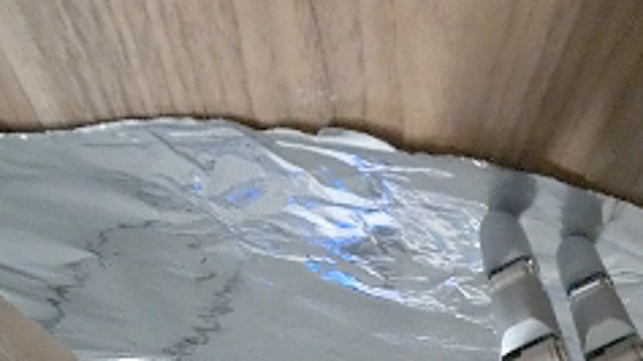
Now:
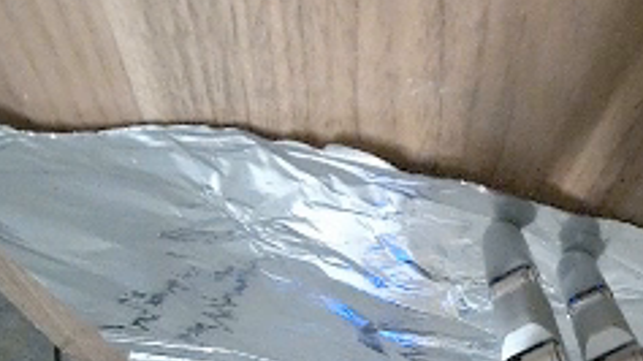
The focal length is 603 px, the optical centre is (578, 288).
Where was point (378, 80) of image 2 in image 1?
[269, 91]
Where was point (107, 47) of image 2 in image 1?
[3, 74]
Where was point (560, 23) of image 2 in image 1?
[427, 27]
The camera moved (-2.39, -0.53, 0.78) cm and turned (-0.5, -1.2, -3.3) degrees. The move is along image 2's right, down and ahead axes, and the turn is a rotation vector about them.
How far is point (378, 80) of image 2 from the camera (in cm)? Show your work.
In image 1: (269, 91)
Lens distortion: small, but non-square pixels can throw off triangulation
Estimated depth ~ 14.6 cm
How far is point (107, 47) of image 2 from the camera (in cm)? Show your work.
In image 1: (3, 74)
Lens distortion: small, but non-square pixels can throw off triangulation
Estimated depth ~ 14.8 cm
